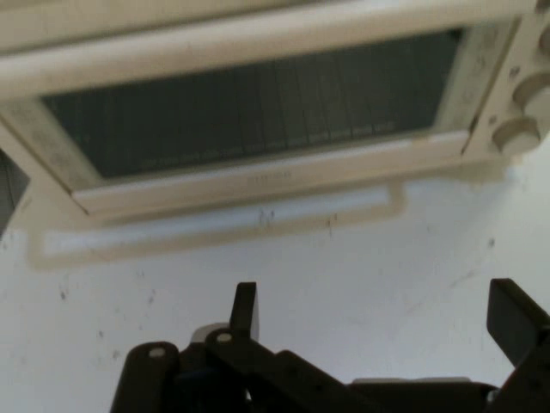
- Is the point at (106, 52) nearer than 70 cm to the camera or not? (yes/no)
= Yes.
- Along the viewing direction, how far away is the point at (525, 84)? (in cm) Just the number.
= 39.2
- Is it more than 60 cm from the camera to the point at (208, 33)? (yes/no)
= No.
- What distance is the point at (149, 185) from the camera at? (in cm) Just the number.
= 45.9
- How much distance separates the camera from the point at (516, 249)? (in cm) Just the number.
= 47.5
- How do the point at (101, 224) and the point at (493, 348) compare, which is closer to the camera?
= point at (493, 348)
- Kindly provide the distance between the point at (208, 33) and the point at (516, 249). (in cm) Just the number.
= 33.9
